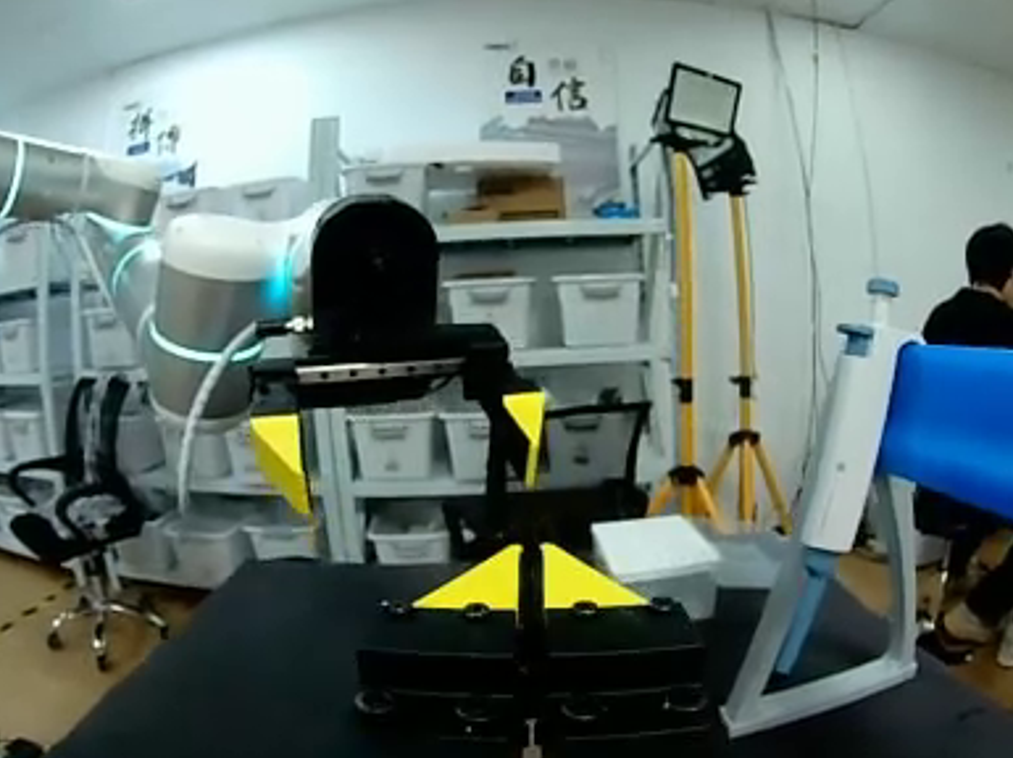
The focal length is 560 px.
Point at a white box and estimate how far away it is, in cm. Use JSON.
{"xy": [595, 301], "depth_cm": 178.3}
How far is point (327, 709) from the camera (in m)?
0.34
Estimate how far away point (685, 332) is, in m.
1.69
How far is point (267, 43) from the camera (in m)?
2.21
